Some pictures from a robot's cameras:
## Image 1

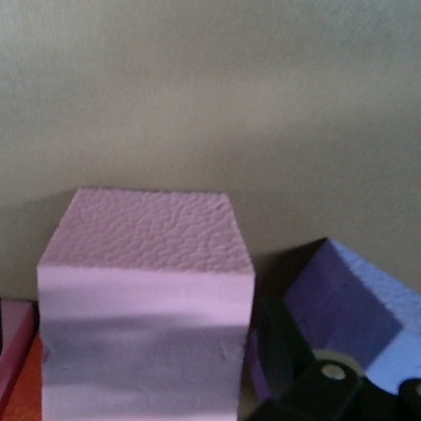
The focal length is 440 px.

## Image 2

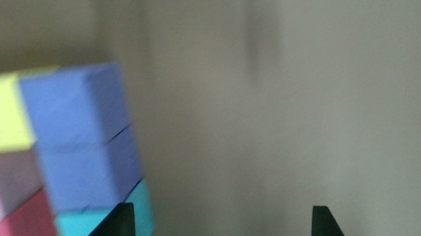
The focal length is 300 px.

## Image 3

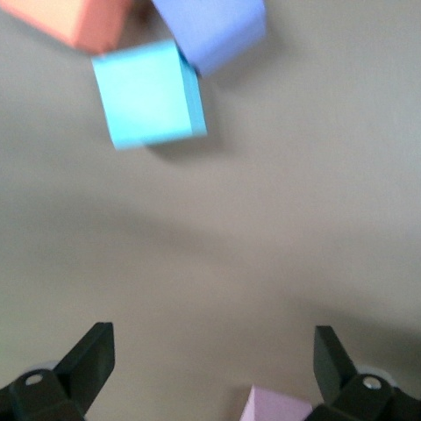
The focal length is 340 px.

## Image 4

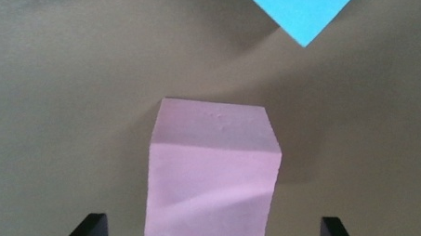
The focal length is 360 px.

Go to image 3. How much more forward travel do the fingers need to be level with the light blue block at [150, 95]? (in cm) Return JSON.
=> {"value_cm": 8.5}
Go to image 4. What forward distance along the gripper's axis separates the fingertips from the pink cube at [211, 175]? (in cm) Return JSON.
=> {"value_cm": 1.3}
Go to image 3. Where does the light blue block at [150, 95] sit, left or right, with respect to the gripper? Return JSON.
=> {"value": "left"}
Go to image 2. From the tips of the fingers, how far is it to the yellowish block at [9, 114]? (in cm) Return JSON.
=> {"value_cm": 20.8}
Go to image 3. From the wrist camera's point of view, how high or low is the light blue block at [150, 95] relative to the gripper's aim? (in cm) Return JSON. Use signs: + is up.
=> {"up_cm": 13.8}
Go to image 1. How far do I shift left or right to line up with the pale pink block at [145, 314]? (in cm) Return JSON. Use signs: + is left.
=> {"left_cm": -0.7}
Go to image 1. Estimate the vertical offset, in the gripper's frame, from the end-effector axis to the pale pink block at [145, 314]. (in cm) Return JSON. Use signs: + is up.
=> {"up_cm": 2.2}
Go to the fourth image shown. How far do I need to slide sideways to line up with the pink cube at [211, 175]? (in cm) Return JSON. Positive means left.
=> {"left_cm": 0.2}
